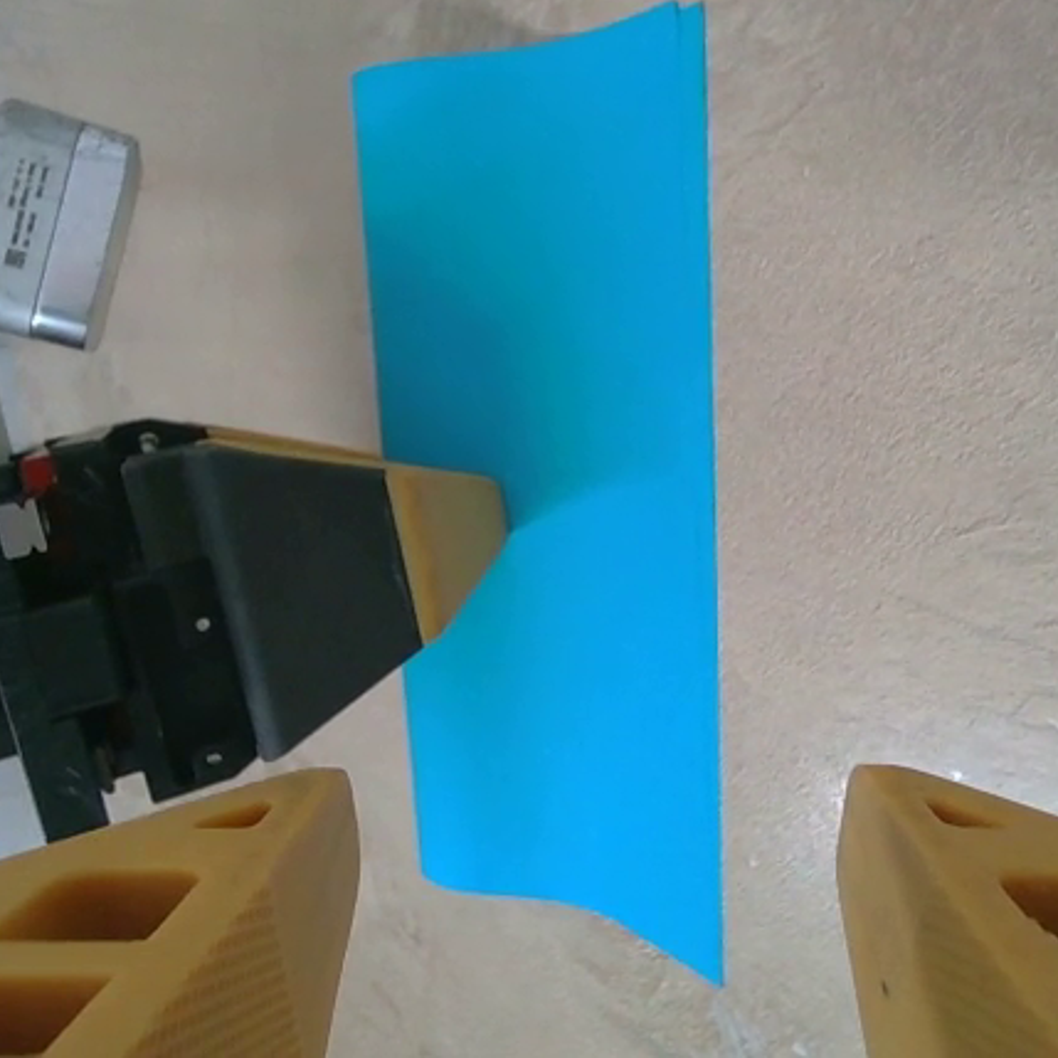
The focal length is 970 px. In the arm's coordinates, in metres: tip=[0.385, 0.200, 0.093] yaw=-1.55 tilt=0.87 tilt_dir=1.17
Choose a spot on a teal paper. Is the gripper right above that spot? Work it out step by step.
Teal paper: pixel (536, 176)
Spot straight below the gripper: (993, 627)
Gap right in the picture: about -0.106 m
Gap up in the picture: about 0.077 m
Picture right, in the arm's axes = (cos(yaw), sin(yaw)) = (cos(-1.55), sin(-1.55)) = (0.021, -1.000)
Picture up, in the arm's axes = (-sin(yaw), cos(yaw)) = (1.000, 0.021)
Move = gap right * picture right + gap up * picture up = -0.106 * (0.021, -1.000) + 0.077 * (1.000, 0.021) = (0.075, 0.108) m
Goal = tip + move = (0.385, 0.200) + (0.075, 0.108) = (0.460, 0.308) m
Distance to move = sqrt(0.075^2 + 0.108^2) = 0.131 m
Lined up (within 0.02 m)? 0.131 >= 0.02, so no
